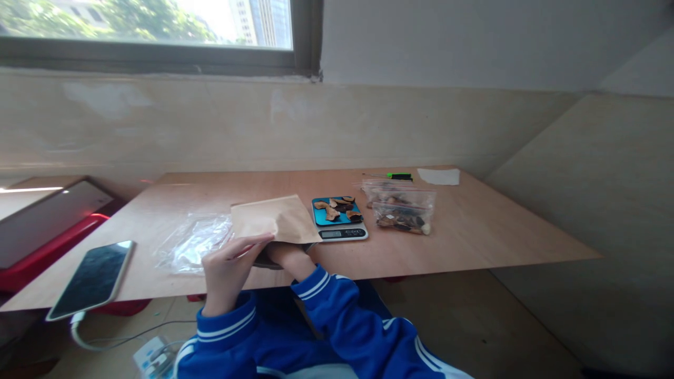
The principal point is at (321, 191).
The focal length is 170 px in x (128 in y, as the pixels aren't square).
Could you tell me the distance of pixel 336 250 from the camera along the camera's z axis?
39.7cm

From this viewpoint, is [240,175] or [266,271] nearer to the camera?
[266,271]

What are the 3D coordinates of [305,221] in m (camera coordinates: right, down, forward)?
(-0.035, 0.086, 0.359)

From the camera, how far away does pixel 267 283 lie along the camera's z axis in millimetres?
334

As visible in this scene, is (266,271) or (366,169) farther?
(366,169)

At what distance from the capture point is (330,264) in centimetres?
36.9

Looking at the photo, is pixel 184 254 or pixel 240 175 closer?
pixel 184 254

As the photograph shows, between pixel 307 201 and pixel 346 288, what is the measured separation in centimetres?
32.7

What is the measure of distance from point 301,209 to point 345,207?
128mm

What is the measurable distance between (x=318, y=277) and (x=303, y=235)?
0.297 ft

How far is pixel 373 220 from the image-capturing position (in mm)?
471

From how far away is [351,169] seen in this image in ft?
2.34

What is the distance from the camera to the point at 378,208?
48.8 cm

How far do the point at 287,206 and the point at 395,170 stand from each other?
1.764 ft

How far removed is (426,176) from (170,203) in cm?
90.9

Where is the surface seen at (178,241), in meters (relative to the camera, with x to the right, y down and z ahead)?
(-0.335, 0.158, 0.394)

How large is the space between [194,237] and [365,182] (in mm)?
519

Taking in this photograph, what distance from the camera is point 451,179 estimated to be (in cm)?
65.7

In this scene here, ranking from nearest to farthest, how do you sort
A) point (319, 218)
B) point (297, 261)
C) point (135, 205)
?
point (297, 261) < point (319, 218) < point (135, 205)

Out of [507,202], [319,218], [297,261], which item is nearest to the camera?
[297,261]

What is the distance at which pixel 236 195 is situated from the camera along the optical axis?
0.56m

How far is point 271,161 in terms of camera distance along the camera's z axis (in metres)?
0.66

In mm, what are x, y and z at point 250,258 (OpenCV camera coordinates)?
(-104, 131, 245)
